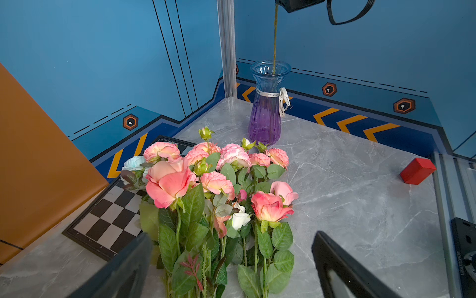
Sweeping a ruler's edge top-to-bottom across the picture, which object does it meet first, the pink flowers at pixel <219, 180> or the vase at pixel <266, 115>?
=> The vase
Judging sizes from this photo as if everything were the same distance away, would you underestimate or overestimate the size of the pink flowers at pixel <219, 180> relative to the vase at pixel <266, 115>?
=> Overestimate
Cropping away the upper part of the picture bit by bit, which of the pink flowers at pixel <219, 180> or the vase at pixel <266, 115> is the last to remain?
=> The pink flowers
Which wording, closer to or farther from, turns 'the pink flowers at pixel <219, 180> is ___ the lens than the vase at pixel <266, 115>' into an incorrect statement?
=> Farther from
